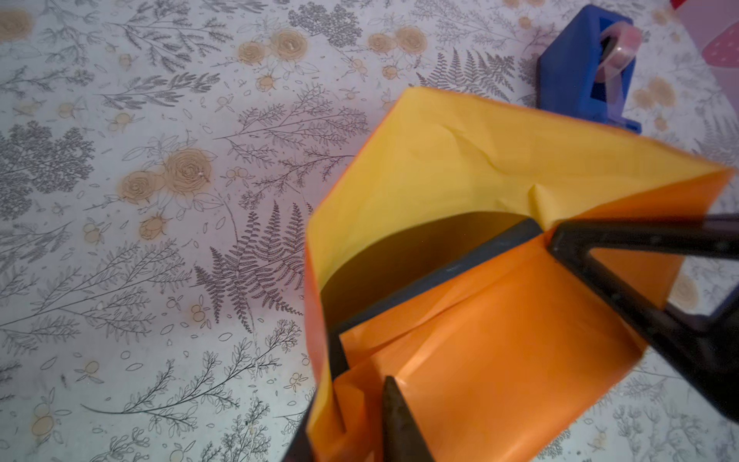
Would the spot at x=300, y=360 be farther from the viewpoint than the spot at x=536, y=188?
A: No B: Yes
Answer:
B
Can you tell how far the spot at x=198, y=210 is from the camera?
A: 22.7 centimeters B: 38.2 centimeters C: 13.5 centimeters D: 8.0 centimeters
Answer:
A
The spot at x=454, y=303 — depth?
A: 17.0 centimeters B: 10.3 centimeters C: 6.2 centimeters D: 28.0 centimeters
Answer:
B
Compute the depth of the spot at x=109, y=298 in camera coordinates.
A: 14.0 centimeters B: 20.3 centimeters
Answer:
B
How far is the spot at x=149, y=293 to the spot at x=536, y=188?
A: 4.3 centimeters B: 14.7 centimeters C: 8.0 centimeters D: 27.0 centimeters
Answer:
D
How do the spot at x=149, y=293 and the spot at x=520, y=278 compare, which is closer to the camera?
A: the spot at x=149, y=293 B: the spot at x=520, y=278
Answer:
B
What is the true 3D distance from the spot at x=454, y=303 to the spot at x=109, y=298?
A: 14.0 centimeters B: 4.2 centimeters C: 25.5 centimeters D: 7.7 centimeters
Answer:
C
how far is it the spot at x=520, y=278 to the spot at x=300, y=360
A: 1.8 centimeters B: 8.2 centimeters C: 17.2 centimeters D: 3.9 centimeters
Answer:
C
